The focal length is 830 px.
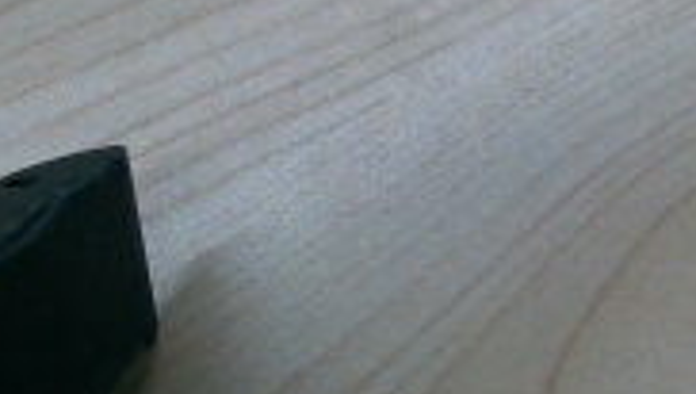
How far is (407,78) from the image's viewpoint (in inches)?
4.25

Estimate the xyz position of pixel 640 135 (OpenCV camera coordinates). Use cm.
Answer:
(3.7, -0.8, 10.0)

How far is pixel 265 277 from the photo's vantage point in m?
0.101

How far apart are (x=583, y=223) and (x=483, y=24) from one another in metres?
0.031

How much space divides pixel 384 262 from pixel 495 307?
14 millimetres

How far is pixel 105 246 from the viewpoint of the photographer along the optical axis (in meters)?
0.082

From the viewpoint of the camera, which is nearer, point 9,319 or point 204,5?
point 9,319

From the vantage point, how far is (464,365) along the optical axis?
0.304 ft

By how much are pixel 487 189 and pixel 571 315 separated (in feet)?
0.061

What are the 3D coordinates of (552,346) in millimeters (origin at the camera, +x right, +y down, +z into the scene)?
(23, 17, 92)

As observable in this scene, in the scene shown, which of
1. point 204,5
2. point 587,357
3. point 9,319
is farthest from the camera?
point 204,5

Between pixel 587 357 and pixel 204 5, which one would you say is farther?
pixel 204 5

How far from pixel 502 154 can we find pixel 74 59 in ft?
0.189

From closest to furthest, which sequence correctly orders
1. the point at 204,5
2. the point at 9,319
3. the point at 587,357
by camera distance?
the point at 9,319 → the point at 587,357 → the point at 204,5

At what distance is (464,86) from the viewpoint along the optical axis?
10.6 centimetres

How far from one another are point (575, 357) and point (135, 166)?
59 mm

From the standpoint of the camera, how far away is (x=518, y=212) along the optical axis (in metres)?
0.098

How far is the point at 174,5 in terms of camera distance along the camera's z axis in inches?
4.62

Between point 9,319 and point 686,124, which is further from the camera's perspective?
point 686,124

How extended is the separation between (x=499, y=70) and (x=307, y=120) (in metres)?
0.025

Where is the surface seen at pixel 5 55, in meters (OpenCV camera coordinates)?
(-0.044, -0.019, 0.118)

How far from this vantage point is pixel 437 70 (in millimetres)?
108

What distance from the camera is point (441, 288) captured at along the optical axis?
9.6cm
